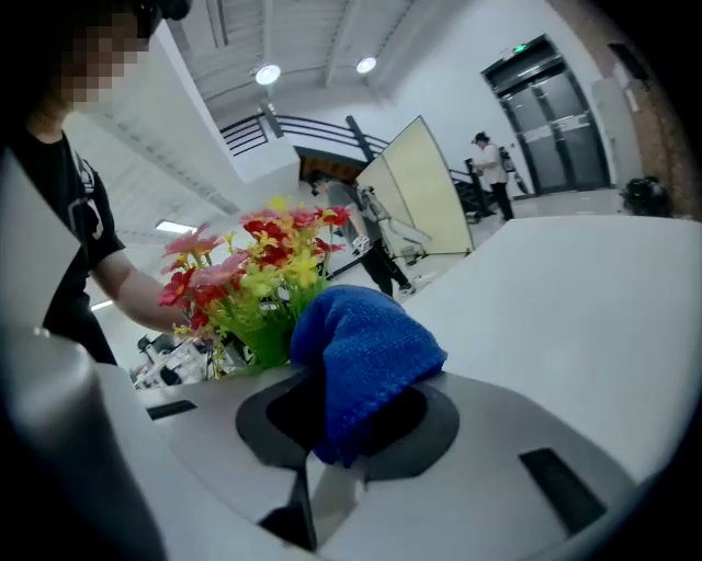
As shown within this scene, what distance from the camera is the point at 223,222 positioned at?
3468 millimetres

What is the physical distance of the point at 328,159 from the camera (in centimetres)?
304.9

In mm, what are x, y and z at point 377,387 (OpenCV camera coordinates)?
(12, 51, 68)

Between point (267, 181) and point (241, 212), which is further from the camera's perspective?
point (241, 212)

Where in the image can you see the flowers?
(258, 275)

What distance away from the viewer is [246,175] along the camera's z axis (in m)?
2.355

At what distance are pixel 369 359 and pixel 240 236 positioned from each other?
467.2 centimetres

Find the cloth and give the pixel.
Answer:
(362, 345)

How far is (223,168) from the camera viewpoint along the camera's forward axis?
168.3 centimetres

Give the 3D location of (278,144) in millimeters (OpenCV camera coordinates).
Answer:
(-1382, -2525, 2454)

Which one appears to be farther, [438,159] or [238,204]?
[238,204]

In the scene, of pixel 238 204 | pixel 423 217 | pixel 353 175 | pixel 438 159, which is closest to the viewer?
pixel 438 159

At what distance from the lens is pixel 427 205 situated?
2109mm

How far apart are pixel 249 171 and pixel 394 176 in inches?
98.33

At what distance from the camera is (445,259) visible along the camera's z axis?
2.199m

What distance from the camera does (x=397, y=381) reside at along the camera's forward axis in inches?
2.64

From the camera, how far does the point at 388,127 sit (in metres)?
3.996

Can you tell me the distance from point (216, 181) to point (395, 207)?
2.887 m

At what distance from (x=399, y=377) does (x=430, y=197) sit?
96.90 inches
